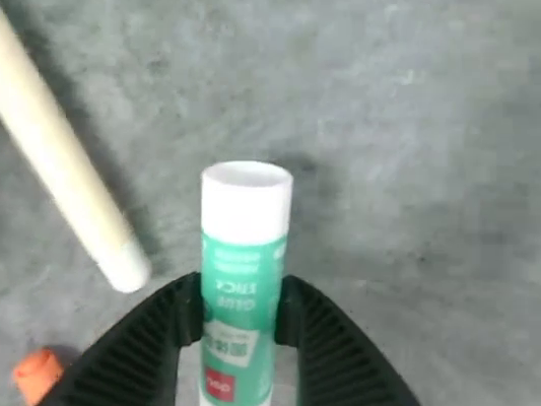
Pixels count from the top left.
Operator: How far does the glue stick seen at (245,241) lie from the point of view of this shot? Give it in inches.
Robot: 4.2
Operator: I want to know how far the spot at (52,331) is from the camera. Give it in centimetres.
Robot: 14.2
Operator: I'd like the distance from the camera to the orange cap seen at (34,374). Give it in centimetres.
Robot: 13.6
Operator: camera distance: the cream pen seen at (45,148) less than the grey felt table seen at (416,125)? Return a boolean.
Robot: True
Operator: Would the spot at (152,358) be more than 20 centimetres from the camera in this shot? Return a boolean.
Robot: False
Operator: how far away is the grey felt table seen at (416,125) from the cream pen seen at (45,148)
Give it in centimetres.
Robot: 9.5
